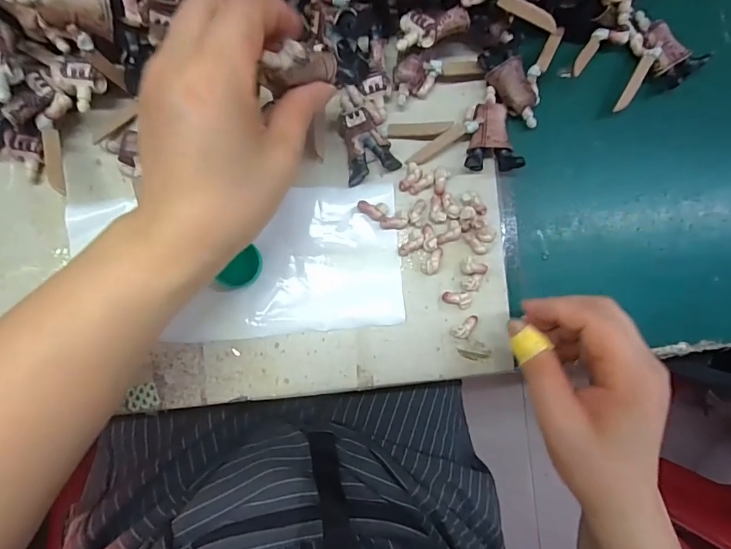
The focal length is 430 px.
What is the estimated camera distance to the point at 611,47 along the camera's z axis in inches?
12.03

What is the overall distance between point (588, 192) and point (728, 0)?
192 mm

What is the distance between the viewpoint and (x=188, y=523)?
1.181 ft

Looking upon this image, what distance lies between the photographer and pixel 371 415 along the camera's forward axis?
1.455ft

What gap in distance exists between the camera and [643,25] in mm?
307

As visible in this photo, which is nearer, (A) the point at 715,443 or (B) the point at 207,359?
(B) the point at 207,359

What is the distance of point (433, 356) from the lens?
0.296 m

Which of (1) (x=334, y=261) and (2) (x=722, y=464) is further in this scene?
(2) (x=722, y=464)

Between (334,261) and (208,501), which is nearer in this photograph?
(334,261)

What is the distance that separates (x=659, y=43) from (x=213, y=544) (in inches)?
19.56

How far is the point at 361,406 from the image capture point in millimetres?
447

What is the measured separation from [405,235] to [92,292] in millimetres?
186

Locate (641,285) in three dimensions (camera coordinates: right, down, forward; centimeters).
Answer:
(20.1, 0.8, 30.8)

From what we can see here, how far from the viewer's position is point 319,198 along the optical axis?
29.5cm

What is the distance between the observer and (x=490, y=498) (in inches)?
17.06

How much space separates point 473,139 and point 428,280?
10.3 cm

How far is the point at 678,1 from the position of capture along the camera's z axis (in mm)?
328

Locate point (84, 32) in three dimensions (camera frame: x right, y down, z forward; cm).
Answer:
(-15.3, -13.2, 23.8)

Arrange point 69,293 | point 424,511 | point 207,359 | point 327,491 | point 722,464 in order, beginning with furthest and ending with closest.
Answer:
point 722,464, point 424,511, point 327,491, point 207,359, point 69,293

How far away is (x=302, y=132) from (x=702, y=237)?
0.300 metres

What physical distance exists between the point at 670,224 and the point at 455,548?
336 millimetres

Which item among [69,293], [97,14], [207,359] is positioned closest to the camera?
[69,293]

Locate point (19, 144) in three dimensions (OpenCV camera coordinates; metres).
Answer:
(-0.214, -0.080, 0.272)
